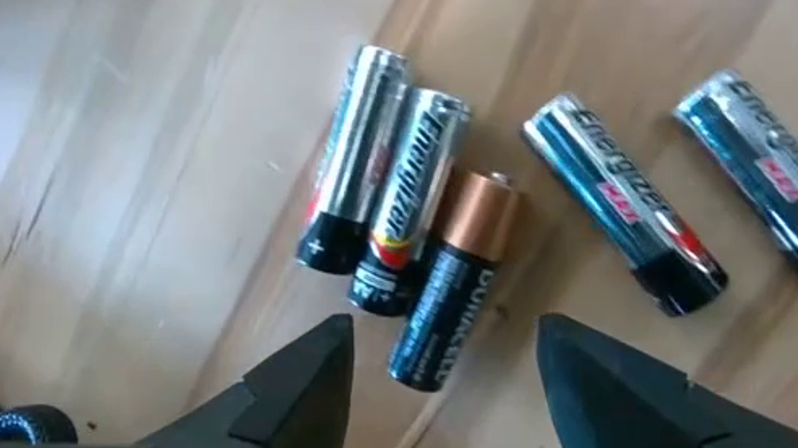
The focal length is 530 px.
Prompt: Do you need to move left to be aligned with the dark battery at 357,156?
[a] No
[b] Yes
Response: [b] Yes

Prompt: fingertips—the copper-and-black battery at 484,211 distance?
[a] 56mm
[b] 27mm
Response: [b] 27mm

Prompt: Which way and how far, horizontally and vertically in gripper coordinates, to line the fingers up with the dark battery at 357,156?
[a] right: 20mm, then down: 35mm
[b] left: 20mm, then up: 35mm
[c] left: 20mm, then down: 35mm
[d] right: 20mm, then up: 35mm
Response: [b] left: 20mm, then up: 35mm

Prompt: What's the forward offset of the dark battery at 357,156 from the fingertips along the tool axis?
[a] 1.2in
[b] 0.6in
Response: [b] 0.6in

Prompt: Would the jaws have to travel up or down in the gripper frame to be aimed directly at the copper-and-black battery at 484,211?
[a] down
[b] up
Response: [b] up

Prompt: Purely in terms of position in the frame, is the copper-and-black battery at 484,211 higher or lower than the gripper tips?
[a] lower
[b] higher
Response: [b] higher

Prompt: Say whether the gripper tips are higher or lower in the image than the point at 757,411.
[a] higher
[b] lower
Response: [a] higher

